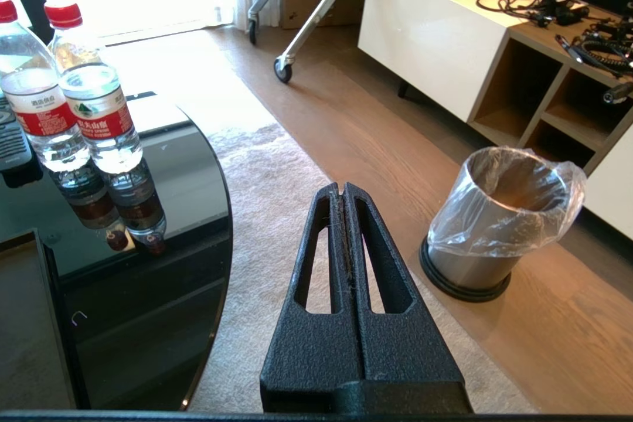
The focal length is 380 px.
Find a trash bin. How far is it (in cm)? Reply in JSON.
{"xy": [520, 226], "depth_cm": 70.0}
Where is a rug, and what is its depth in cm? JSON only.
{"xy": [275, 176], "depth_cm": 116.9}
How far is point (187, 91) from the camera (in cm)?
146.0
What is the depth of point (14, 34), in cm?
39.2
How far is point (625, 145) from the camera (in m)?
0.857
